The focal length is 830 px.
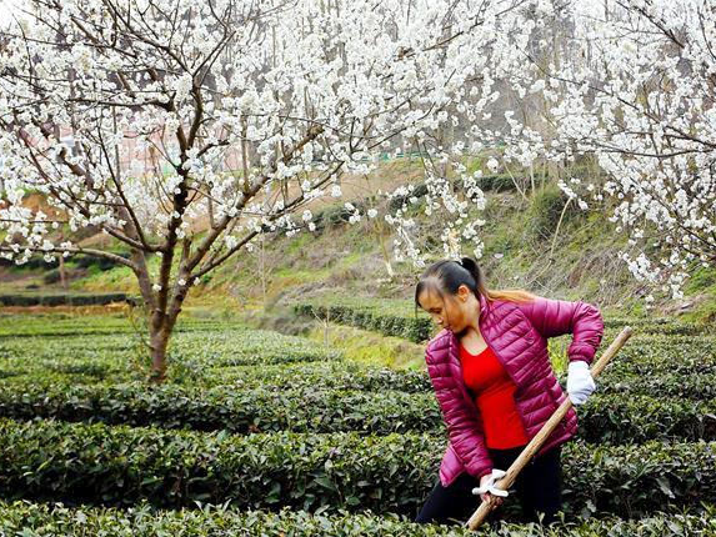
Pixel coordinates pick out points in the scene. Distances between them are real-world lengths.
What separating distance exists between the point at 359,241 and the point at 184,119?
893 inches

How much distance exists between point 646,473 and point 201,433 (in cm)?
246

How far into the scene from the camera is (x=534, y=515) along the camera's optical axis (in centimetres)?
332

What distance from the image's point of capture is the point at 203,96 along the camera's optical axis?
22.5 ft

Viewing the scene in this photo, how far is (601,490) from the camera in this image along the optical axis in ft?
12.7

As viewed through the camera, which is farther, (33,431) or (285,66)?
(285,66)

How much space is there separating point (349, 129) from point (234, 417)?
92.1 inches

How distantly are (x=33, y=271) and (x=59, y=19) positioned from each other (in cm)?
2877

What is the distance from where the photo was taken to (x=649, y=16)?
6.05 metres

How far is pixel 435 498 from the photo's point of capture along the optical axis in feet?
11.2

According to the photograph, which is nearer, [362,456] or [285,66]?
[362,456]

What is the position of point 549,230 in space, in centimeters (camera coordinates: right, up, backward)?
(507, 101, -2170)

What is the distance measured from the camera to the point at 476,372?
3.22 meters

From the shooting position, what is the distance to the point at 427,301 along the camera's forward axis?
3.15 meters

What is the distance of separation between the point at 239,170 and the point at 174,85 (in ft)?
8.75

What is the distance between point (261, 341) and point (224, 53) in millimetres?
10925

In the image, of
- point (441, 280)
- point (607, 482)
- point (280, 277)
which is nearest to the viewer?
point (441, 280)

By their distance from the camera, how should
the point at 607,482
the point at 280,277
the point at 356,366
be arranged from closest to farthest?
the point at 607,482 → the point at 356,366 → the point at 280,277

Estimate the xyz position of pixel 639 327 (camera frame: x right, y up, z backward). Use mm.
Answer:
(4649, -985, -13465)

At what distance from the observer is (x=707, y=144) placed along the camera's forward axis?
5.97m

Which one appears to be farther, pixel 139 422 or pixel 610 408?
pixel 139 422

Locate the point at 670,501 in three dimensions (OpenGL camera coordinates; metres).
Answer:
(1.49, -1.11, -3.88)

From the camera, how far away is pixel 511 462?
10.7ft
